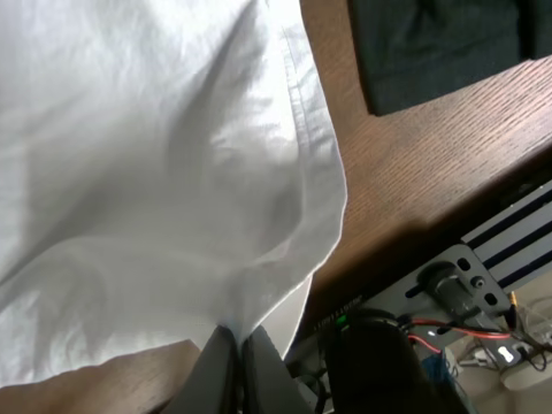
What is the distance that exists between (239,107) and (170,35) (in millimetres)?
64

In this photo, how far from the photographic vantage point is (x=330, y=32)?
238mm

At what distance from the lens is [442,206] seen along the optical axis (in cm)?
28.1

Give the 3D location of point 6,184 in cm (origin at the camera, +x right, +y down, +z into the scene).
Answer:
(-20.9, -1.7, 26.8)

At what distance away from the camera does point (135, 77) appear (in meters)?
0.244

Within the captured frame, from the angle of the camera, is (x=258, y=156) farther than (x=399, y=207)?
No

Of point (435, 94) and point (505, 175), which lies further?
point (505, 175)

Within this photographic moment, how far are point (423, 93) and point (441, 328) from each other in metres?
0.163

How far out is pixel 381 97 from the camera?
248 millimetres

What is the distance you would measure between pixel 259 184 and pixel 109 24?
144 mm

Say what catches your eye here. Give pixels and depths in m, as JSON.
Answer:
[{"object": "hem", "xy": [317, 150], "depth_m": 0.258}]

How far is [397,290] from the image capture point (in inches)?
10.56

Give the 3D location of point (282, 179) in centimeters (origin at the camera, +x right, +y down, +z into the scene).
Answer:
(0.4, -1.9, 26.1)

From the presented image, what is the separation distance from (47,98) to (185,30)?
4.33 inches

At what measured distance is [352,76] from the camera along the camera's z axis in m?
0.248

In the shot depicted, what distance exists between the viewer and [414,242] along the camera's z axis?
11.44 inches

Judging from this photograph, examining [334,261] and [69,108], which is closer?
[69,108]

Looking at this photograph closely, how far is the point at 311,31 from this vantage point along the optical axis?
23.8 centimetres
